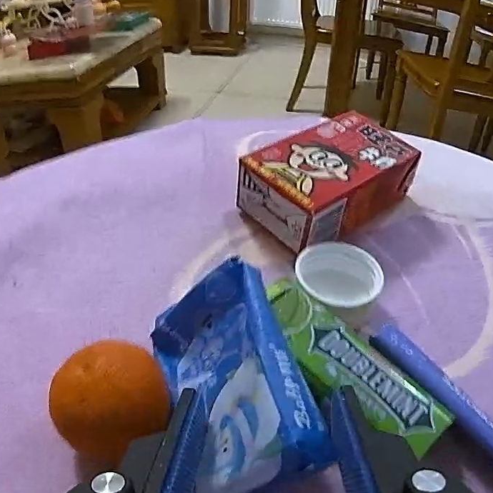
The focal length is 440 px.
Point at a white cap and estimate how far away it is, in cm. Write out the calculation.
Pixel: (339, 277)
Edge pixels: (302, 251), (377, 300)
Size in the image = √((377 - 302)² + (300 - 251)²) = 90 px
True size ≈ 3.8 cm
Distance = focal length × true size / size in the image = 440 × 3.8 / 90 = 18.6 cm
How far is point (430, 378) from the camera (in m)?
0.146
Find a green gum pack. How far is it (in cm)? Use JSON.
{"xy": [369, 381], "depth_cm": 14.0}
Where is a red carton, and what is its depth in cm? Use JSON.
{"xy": [326, 177], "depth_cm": 20.1}
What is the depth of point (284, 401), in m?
0.108
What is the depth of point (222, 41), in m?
2.754
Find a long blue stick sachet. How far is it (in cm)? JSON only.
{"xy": [447, 388], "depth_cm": 14.3}
